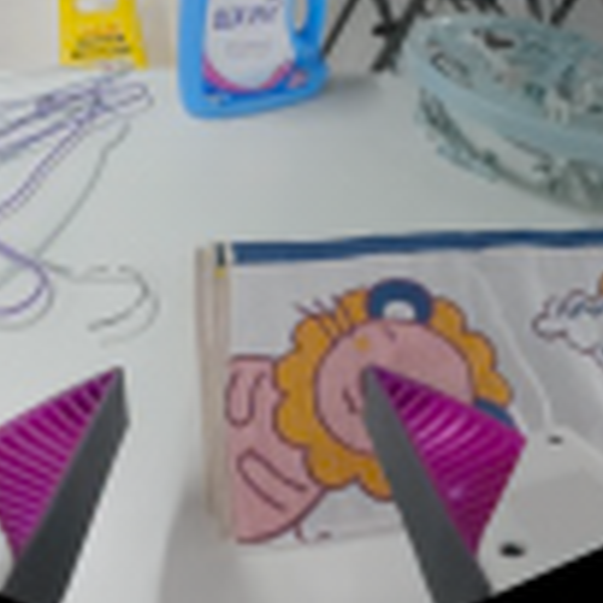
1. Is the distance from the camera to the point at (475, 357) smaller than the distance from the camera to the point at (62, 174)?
Yes.
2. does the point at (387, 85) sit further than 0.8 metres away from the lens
No.
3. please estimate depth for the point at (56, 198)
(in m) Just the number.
0.369
